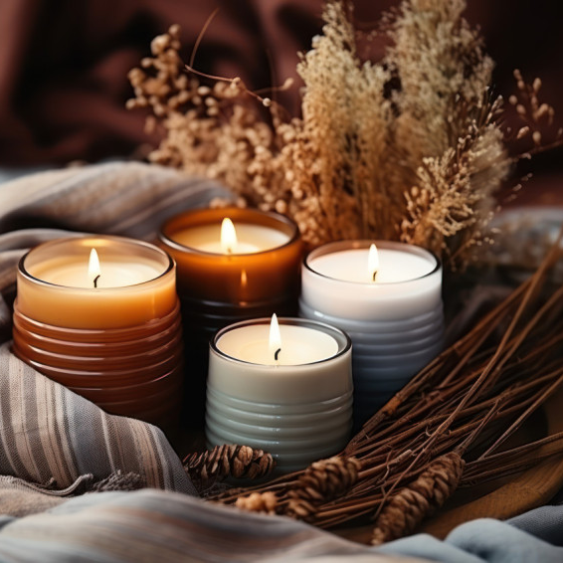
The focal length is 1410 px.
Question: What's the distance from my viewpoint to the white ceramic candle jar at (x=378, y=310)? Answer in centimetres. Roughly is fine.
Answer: Around 71 centimetres.

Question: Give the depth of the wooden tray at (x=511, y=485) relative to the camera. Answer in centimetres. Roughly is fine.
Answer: Around 68 centimetres.

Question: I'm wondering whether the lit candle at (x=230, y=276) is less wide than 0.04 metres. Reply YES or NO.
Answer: NO.

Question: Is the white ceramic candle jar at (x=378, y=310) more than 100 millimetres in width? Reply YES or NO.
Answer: NO.

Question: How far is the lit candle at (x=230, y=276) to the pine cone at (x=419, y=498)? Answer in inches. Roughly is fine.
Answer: Around 6 inches.

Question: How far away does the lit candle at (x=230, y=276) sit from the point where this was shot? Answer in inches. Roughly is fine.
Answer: Around 28 inches.

